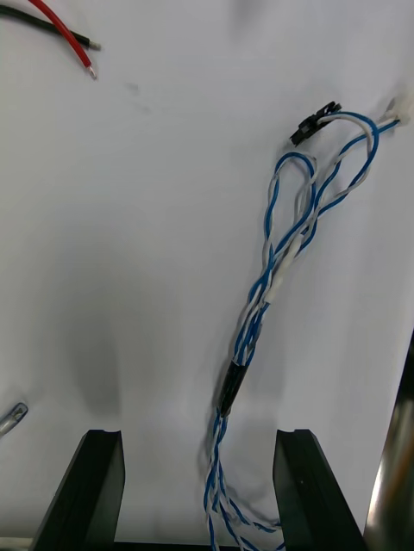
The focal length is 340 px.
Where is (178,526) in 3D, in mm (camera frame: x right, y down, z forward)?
(-8, 96, 128)

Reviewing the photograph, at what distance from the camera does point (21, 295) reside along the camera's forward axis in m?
0.104

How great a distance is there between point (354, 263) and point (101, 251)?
0.079 metres

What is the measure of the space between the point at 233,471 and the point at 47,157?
0.400ft

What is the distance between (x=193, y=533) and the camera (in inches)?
5.08

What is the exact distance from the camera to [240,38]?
9.1 cm

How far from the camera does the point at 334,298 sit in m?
0.110

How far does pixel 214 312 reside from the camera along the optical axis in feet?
0.357

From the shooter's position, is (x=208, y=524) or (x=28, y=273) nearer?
(x=28, y=273)

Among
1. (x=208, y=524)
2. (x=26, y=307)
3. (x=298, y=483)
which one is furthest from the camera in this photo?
(x=208, y=524)

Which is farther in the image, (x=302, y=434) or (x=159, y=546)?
(x=159, y=546)

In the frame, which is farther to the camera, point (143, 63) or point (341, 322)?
point (341, 322)

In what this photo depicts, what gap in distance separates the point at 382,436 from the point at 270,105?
11.9 centimetres

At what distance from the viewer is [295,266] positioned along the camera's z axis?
0.351 ft

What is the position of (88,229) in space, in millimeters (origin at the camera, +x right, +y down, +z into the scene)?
(-33, -14, 101)

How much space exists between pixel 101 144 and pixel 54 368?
72mm

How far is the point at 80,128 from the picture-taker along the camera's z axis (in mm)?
94

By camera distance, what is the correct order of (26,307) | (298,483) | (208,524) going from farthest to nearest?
(208,524)
(26,307)
(298,483)

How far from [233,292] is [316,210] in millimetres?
35

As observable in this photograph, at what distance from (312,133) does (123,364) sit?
0.090 m

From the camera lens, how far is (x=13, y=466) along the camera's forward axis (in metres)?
0.118

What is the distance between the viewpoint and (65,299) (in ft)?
0.346

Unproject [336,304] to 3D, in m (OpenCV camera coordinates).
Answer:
(0.045, 0.010, 0.110)
